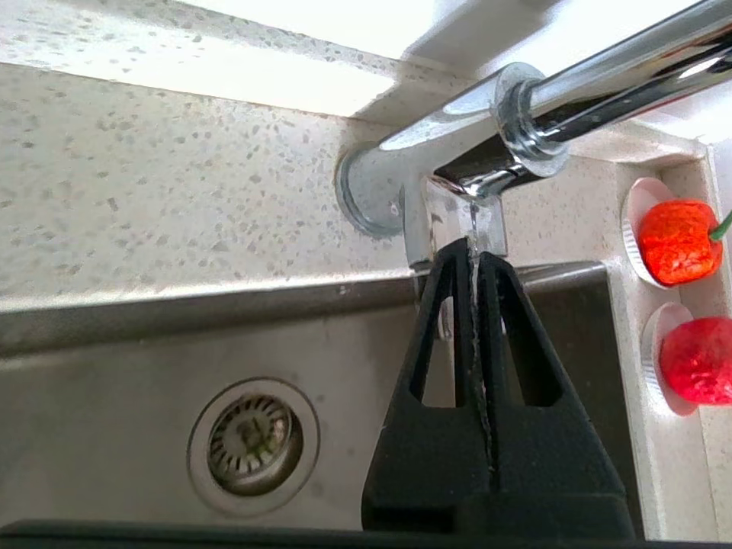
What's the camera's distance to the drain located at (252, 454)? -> About 43.5 centimetres.
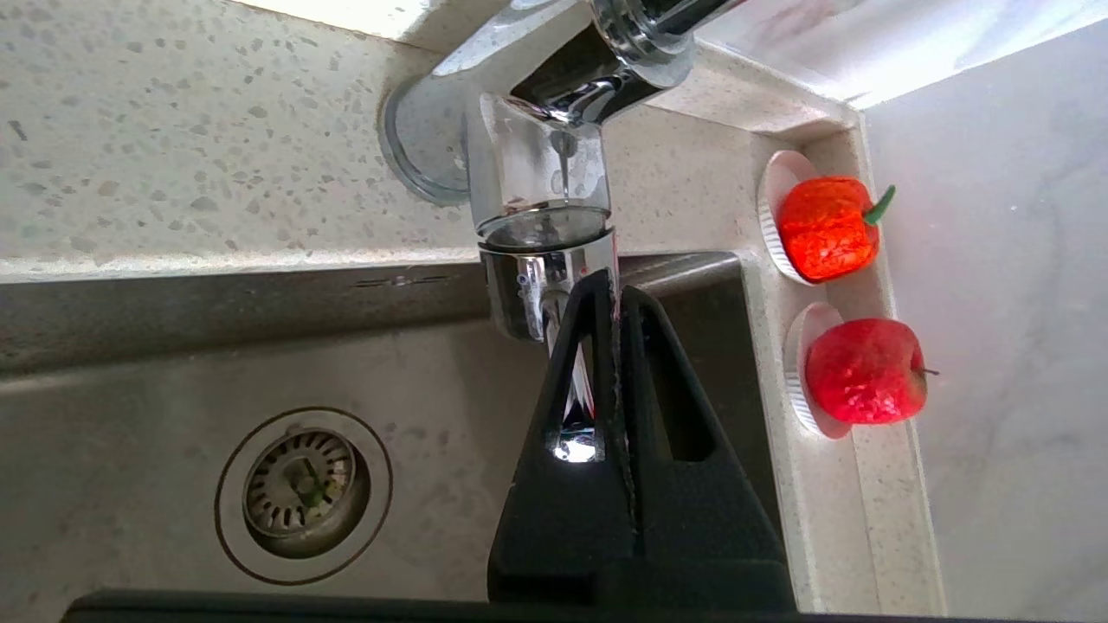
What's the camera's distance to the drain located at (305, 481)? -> About 39.4 centimetres.
